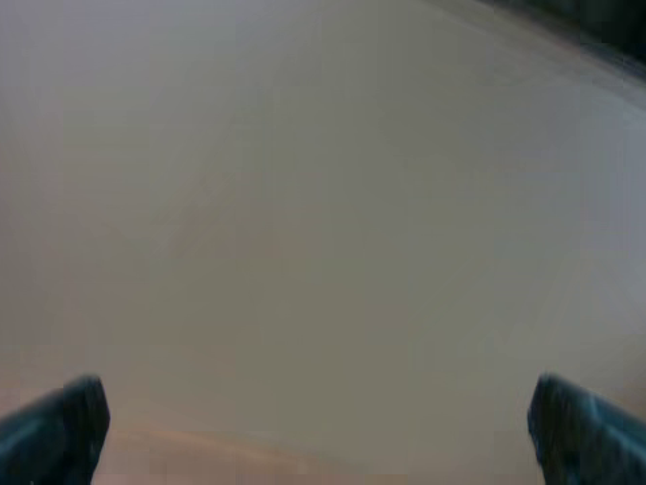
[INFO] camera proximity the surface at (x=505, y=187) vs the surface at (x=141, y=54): The surface at (x=141, y=54).
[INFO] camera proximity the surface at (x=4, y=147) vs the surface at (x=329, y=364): The surface at (x=4, y=147).
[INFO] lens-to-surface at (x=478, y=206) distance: 64.4 cm.
